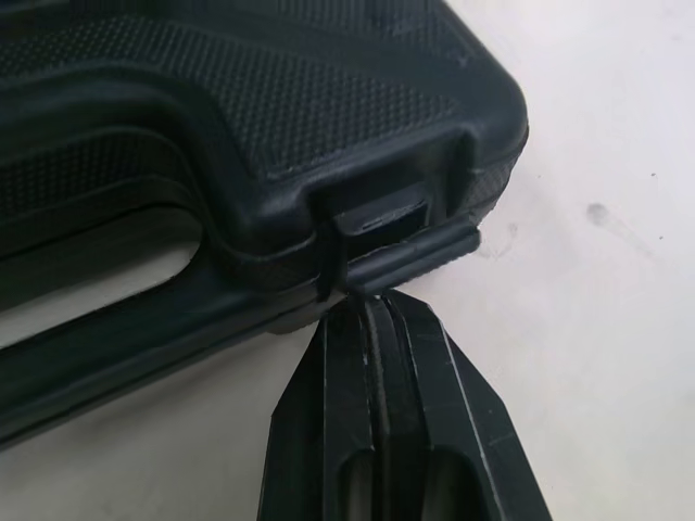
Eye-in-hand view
Checking: how far is the side latch @ 396,232 from the surface at 270,18?
approx 4.8 cm
what's the real distance the surface at 466,28 to the surface at 58,160
That's roughly 8.4 cm.
Has the side latch @ 396,232 got more than 20 cm of space between it and the camera? Return a boolean.
False
How distant is the surface at 133,18 from the surface at 349,341?
Straight line: 7.2 cm.
Is it more than 5 cm from the camera to the surface at 58,160? Return a boolean.
True
What's the depth to the surface at 270,18?
Roughly 8.3 cm from the viewpoint.
So how far away from us is the surface at 466,28 in this picture?
I'd estimate 8.9 cm.
